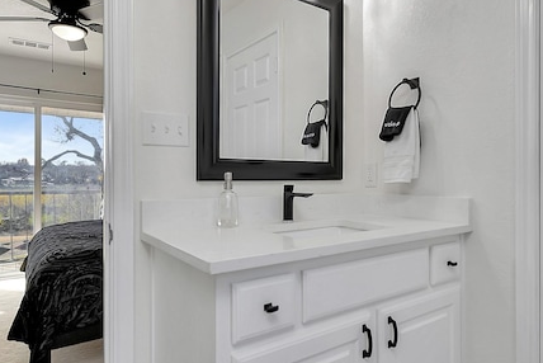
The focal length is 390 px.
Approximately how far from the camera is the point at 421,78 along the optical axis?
1.66 metres

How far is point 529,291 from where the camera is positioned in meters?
1.32

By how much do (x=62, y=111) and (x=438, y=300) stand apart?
4.97m

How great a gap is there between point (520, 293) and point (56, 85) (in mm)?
5160

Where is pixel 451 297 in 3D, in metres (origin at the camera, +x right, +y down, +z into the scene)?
(0.69, 0.44, 1.44)

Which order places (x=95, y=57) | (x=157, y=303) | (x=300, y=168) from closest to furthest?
1. (x=157, y=303)
2. (x=300, y=168)
3. (x=95, y=57)

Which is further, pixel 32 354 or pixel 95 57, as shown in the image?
pixel 95 57

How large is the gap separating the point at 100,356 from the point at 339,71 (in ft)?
7.56

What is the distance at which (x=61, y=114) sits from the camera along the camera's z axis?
16.3 feet

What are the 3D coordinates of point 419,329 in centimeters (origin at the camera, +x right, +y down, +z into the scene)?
(51, 51, 131)

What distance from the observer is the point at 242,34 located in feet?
5.02

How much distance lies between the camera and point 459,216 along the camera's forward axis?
151 cm

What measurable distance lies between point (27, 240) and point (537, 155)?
529cm

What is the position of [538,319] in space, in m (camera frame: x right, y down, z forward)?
(0.94, 0.49, 1.32)

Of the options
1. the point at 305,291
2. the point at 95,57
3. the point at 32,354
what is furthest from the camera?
the point at 95,57

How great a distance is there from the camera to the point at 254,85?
62.0 inches

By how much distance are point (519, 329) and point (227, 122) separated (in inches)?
51.6

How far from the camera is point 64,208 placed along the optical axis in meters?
4.97

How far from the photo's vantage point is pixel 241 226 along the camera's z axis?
4.87 ft

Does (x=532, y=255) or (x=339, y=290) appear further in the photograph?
(x=532, y=255)

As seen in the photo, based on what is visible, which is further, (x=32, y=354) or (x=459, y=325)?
(x=32, y=354)

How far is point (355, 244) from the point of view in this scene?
1.11 metres

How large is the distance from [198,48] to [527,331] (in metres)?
1.55
